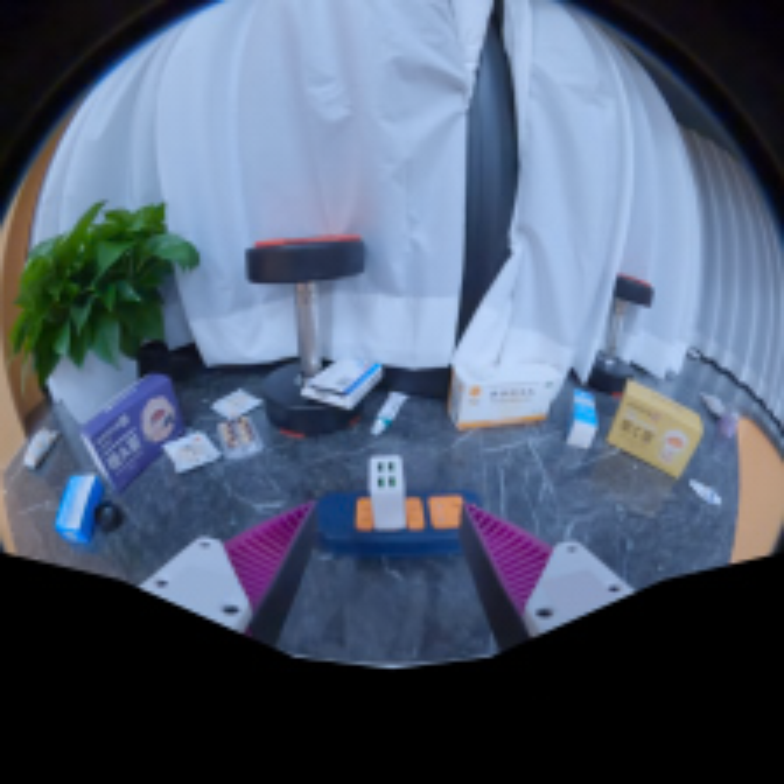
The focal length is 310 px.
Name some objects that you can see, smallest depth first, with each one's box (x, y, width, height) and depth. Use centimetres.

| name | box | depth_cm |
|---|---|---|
| white USB charger | [368, 455, 38, 77] | 23.9 |
| blue orange power strip | [318, 490, 162, 66] | 26.7 |
| black dumbbell | [245, 234, 119, 200] | 31.3 |
| blue white box | [567, 388, 31, 60] | 40.3 |
| pill blister pack | [217, 416, 45, 42] | 40.8 |
| blue white box | [301, 360, 81, 50] | 40.9 |
| white orange medicine box | [448, 364, 116, 66] | 44.3 |
| white tube | [371, 392, 35, 42] | 50.3 |
| black dumbbell | [588, 273, 66, 123] | 55.8 |

